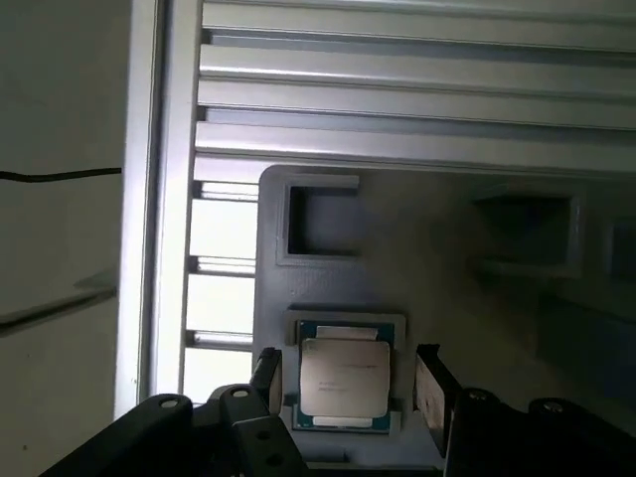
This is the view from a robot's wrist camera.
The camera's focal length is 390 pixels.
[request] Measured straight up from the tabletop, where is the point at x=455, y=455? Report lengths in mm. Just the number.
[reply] 99
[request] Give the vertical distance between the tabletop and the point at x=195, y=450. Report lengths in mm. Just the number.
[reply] 101
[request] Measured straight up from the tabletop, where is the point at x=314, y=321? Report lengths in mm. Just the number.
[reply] 15
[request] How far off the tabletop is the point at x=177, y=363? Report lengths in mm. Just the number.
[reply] 0
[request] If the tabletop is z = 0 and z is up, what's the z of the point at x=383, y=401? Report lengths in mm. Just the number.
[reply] 17
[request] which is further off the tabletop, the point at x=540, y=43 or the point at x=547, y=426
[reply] point at x=547, y=426
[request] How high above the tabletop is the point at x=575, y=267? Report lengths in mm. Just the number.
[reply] 42
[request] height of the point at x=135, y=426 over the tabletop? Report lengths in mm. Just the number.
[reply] 115
